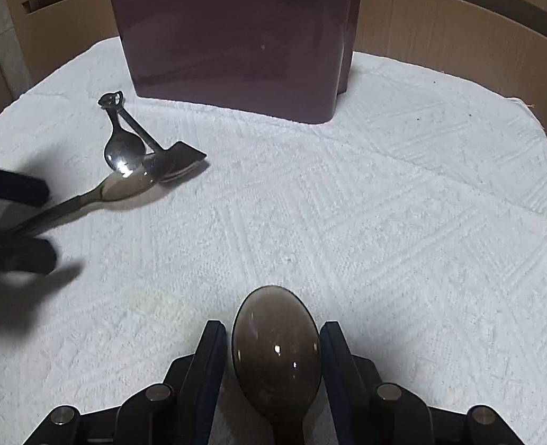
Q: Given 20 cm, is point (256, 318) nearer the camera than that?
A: yep
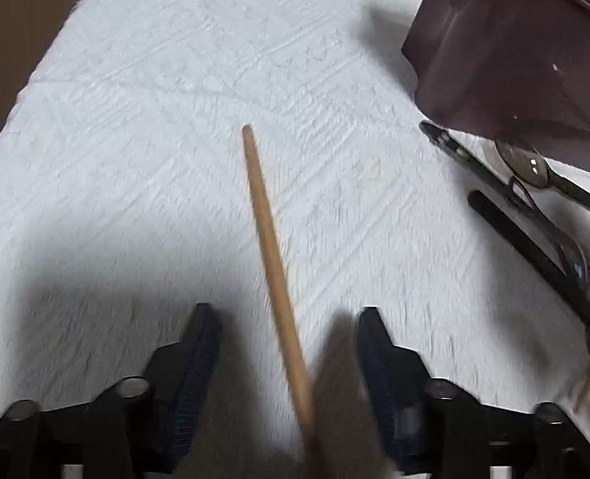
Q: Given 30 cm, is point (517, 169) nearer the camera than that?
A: yep
